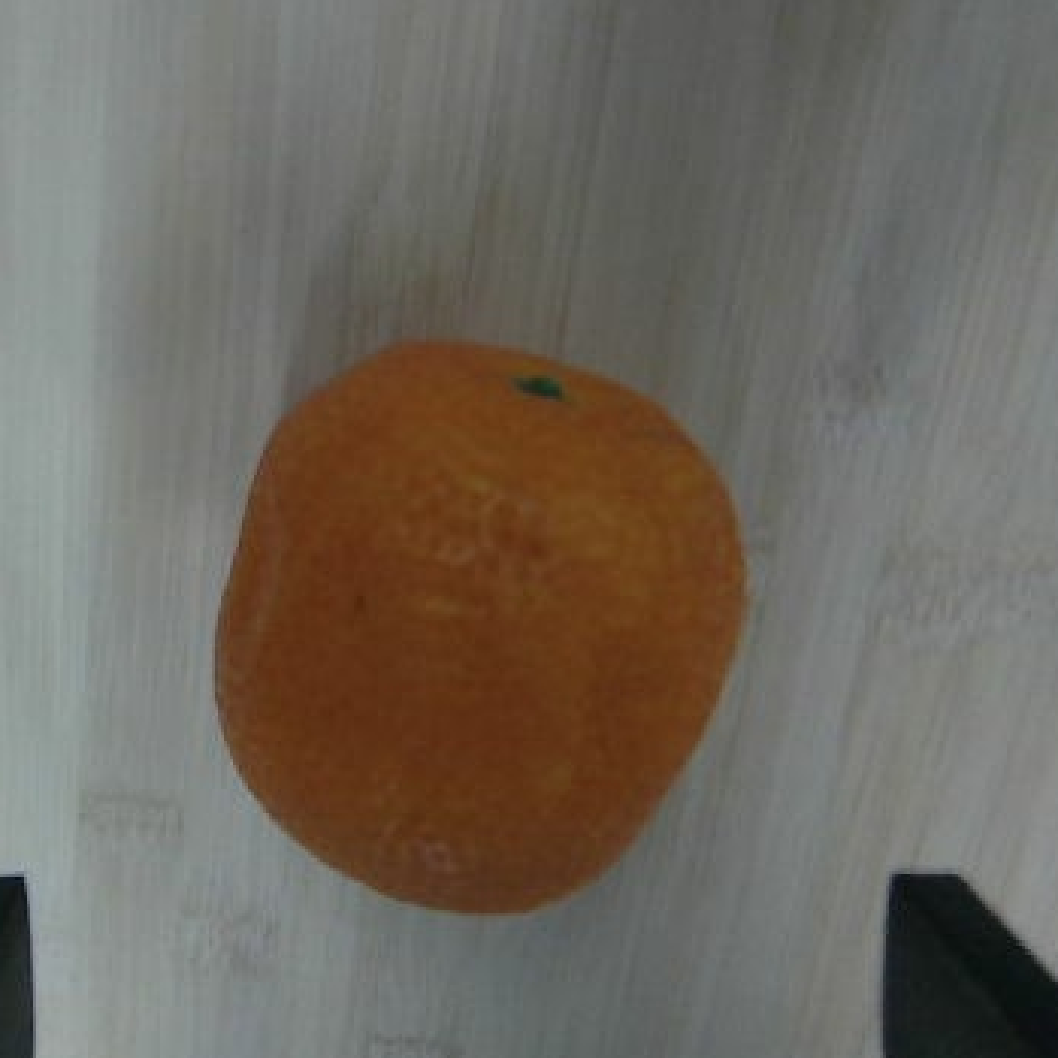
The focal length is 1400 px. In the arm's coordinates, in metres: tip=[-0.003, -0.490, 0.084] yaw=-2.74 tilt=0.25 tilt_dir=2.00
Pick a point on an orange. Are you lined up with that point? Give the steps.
Orange: at (488, 590)
Going straight down, the gripper lands at: (441, 868)
Offset right in the image ≈ 0.005 m
Offset up in the image ≈ 0.035 m
Image right, in the arm's axes = (cos(yaw), sin(yaw)) = (cos(-2.74), sin(-2.74)) = (-0.920, -0.391)
Image up, in the arm's axes = (-sin(yaw), cos(yaw)) = (0.391, -0.920)
Move = offset right × image right + offset up × image up = 0.005 × (-0.920, -0.391) + 0.035 × (0.391, -0.920) = (0.009, -0.034) m
Goal = tip + move = (-0.003, -0.490) + (0.009, -0.034) = (0.006, -0.524) m
Distance to move = √(0.009² + (-0.034)²) = 0.035 m
Lined up (within 0.02 m)? 0.035 ≥ 0.02, so no
